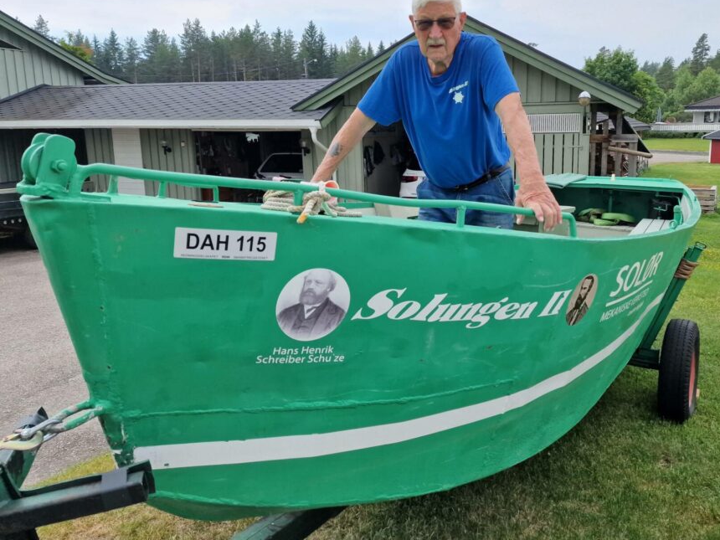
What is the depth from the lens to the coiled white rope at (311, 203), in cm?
182.5
